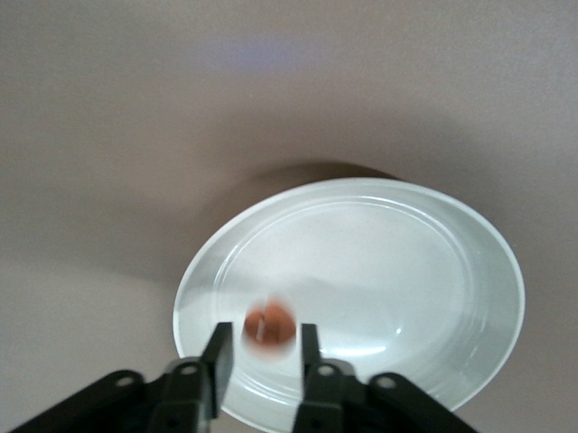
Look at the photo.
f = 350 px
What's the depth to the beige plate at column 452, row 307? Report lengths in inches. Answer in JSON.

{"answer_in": 8}

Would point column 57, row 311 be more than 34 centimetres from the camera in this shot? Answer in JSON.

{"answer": false}

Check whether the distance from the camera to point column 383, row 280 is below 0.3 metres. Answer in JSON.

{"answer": true}

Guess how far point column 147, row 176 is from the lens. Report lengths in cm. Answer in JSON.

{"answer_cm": 18}

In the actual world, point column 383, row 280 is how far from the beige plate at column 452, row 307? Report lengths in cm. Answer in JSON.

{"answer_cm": 5}

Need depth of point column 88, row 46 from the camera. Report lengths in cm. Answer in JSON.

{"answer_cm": 16}

